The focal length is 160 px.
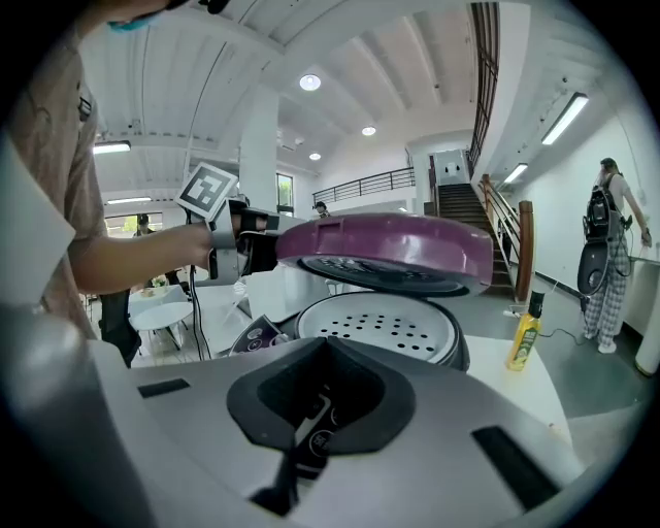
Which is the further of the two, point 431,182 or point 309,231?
point 431,182

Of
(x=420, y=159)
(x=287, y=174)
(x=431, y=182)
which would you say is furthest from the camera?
(x=287, y=174)

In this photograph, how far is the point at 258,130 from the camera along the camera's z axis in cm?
104.6

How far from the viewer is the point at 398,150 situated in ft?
18.080

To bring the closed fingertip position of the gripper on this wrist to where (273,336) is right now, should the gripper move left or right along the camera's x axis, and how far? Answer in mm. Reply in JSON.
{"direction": "left", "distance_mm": 53}

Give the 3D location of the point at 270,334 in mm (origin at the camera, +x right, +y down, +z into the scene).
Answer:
(-65, 83, 159)

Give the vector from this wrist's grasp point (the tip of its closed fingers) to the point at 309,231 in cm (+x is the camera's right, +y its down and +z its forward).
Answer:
(-1.0, -8.0, 3.5)

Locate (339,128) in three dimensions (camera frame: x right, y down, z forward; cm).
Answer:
(49.9, -596.5, 574.6)

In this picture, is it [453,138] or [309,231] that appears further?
[453,138]

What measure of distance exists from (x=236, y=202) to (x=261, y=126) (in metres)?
1.497

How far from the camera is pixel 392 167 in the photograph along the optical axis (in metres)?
5.823

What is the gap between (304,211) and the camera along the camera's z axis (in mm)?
8127

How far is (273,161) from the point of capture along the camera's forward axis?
117.8cm

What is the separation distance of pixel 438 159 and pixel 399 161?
2.127m

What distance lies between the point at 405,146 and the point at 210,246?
7892 mm

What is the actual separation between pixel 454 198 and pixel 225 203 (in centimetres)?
551.2

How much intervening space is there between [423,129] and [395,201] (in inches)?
132.71

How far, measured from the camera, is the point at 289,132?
17.675 feet

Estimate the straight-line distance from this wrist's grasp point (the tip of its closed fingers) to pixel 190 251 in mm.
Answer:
202

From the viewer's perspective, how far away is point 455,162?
17.005 feet

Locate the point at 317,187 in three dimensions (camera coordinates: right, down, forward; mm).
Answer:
(-643, -4109, 8163)

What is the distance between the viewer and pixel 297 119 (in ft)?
15.762

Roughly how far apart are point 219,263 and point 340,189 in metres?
8.078

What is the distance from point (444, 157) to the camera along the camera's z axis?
5.370 m

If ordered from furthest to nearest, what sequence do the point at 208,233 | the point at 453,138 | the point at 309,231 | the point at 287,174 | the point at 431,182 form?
the point at 287,174, the point at 453,138, the point at 431,182, the point at 208,233, the point at 309,231

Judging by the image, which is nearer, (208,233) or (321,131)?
(208,233)
